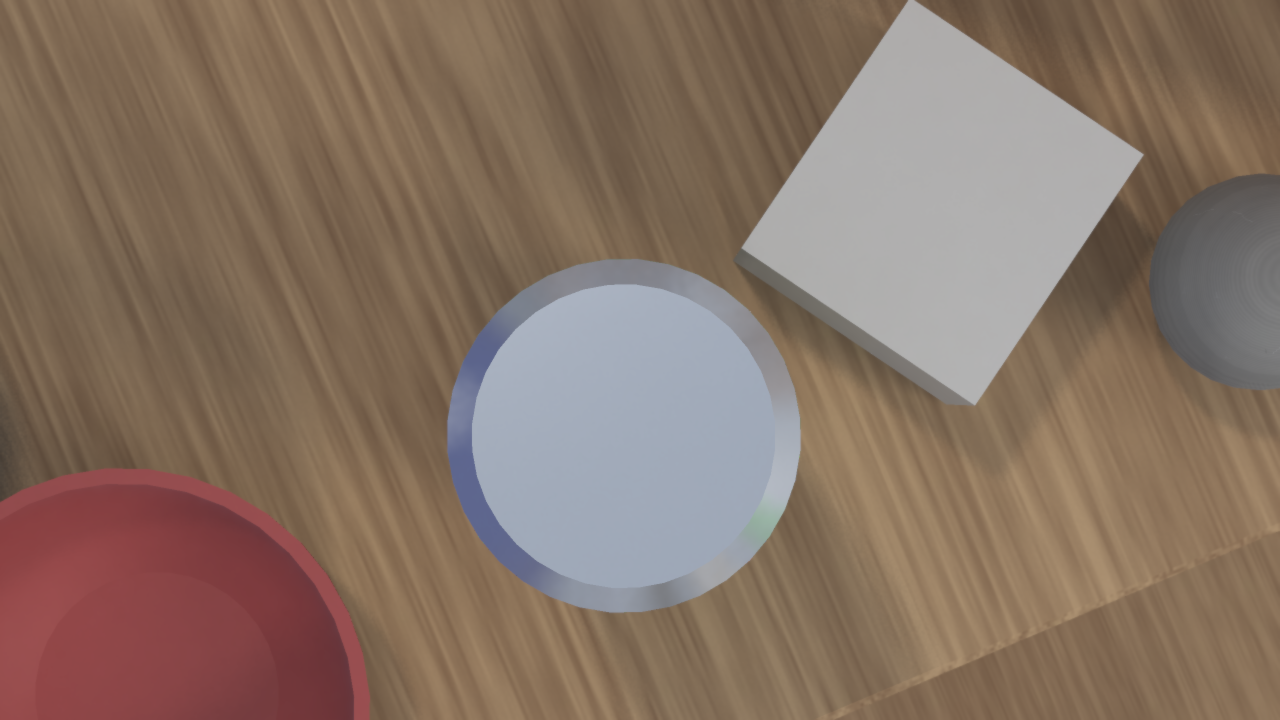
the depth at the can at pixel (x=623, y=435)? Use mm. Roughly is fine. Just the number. 332
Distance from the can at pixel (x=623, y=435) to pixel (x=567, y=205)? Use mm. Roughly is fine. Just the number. 142
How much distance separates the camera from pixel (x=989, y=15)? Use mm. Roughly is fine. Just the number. 467
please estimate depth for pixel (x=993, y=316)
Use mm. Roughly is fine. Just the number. 426
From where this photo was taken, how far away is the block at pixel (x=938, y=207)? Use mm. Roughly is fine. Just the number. 427
